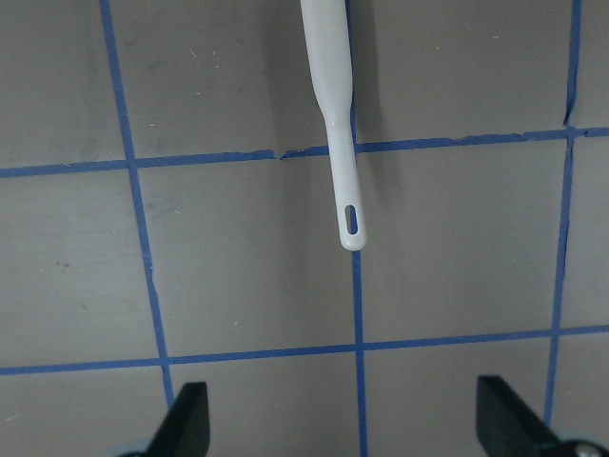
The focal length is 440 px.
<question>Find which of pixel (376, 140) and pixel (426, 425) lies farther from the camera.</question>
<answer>Pixel (426, 425) is farther.</answer>
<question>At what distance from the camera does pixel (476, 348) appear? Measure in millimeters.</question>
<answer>The depth is 541 mm.</answer>
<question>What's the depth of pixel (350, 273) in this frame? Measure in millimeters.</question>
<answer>I'd say 512 mm.</answer>
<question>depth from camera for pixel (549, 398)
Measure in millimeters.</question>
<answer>Looks like 562 mm.</answer>
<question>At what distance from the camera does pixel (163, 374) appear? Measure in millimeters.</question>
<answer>Close to 541 mm.</answer>
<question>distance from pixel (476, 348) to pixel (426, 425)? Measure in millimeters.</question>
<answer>Around 121 mm, point to point.</answer>
